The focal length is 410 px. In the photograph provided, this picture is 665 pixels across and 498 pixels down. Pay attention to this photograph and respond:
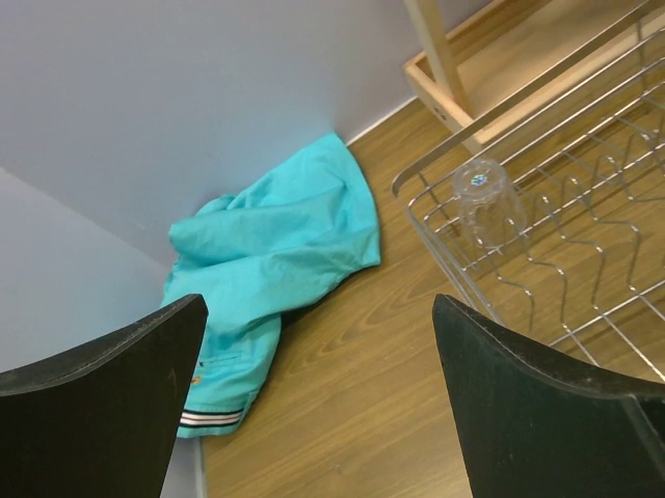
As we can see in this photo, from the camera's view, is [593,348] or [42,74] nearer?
[593,348]

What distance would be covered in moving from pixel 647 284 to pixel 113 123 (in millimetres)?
646

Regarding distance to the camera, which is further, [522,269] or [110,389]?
[522,269]

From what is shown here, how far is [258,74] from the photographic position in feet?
1.857

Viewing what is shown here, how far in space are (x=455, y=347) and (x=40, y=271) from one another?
55.7 centimetres

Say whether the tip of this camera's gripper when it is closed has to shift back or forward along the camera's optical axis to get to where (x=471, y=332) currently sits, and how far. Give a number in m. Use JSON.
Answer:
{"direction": "back", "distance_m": 0.039}

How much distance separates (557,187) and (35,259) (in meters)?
0.629

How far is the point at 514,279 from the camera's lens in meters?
0.410

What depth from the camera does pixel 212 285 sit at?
0.506 metres

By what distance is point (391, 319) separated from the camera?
1.510 feet

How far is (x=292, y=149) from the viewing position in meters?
0.663

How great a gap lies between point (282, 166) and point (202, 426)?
402 millimetres

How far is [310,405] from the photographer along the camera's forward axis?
456mm

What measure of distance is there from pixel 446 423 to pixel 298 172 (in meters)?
0.427

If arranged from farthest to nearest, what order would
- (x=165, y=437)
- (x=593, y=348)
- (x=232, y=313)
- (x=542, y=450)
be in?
(x=232, y=313), (x=593, y=348), (x=165, y=437), (x=542, y=450)

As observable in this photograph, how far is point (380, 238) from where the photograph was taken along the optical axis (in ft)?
1.741

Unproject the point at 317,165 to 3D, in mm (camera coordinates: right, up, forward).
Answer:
(-28, 137, 631)

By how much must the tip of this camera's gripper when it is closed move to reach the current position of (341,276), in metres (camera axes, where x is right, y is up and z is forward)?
(0.014, -0.009, 0.352)

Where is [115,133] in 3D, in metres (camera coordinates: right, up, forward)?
(-0.307, 0.169, 0.565)

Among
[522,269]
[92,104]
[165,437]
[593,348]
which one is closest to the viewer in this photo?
[165,437]

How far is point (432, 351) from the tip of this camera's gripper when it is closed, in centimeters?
29.8

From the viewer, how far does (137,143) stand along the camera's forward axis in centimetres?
58.5

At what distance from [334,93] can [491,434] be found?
59.6cm

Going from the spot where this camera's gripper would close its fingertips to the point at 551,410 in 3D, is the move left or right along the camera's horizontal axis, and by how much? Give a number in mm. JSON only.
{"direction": "right", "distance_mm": 44}

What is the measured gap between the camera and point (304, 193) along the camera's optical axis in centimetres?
63.1

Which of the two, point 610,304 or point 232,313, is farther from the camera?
point 232,313

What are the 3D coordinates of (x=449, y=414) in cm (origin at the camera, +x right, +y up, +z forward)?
(10.6, -14.9, 37.6)
